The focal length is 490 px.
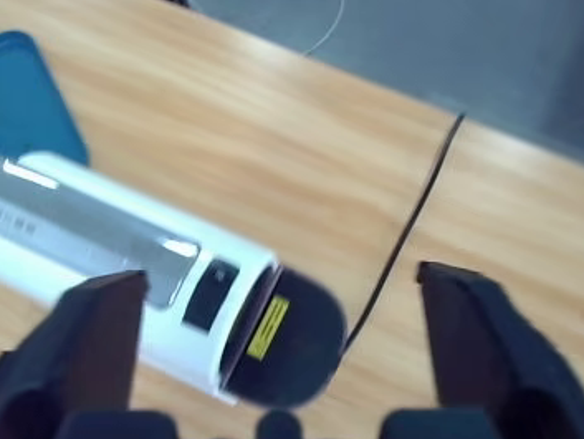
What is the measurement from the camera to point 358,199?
57.9 centimetres

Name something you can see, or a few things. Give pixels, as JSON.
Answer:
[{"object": "white coffee machine", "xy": [124, 264]}]

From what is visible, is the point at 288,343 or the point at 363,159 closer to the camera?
the point at 288,343

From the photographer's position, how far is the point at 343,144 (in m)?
0.61

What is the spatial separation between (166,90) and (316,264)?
0.29 metres

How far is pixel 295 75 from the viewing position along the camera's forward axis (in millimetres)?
648

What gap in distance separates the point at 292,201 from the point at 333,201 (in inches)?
1.88

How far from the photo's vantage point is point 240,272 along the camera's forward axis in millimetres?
314

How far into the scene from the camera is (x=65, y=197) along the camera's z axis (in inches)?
13.12

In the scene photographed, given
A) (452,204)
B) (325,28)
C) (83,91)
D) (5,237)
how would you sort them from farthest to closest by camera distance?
(325,28) → (83,91) → (452,204) → (5,237)

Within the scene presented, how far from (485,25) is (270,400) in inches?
64.49

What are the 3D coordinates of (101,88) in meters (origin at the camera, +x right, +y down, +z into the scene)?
(-0.236, -0.160, 0.637)

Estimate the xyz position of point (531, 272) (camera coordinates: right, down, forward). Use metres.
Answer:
(0.265, 0.059, 0.545)

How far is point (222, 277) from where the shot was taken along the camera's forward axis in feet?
1.02

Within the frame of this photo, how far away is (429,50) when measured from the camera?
1.62 metres

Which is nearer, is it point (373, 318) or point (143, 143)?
point (373, 318)

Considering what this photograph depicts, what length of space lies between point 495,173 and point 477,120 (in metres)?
1.00

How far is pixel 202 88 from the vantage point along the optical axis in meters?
0.64
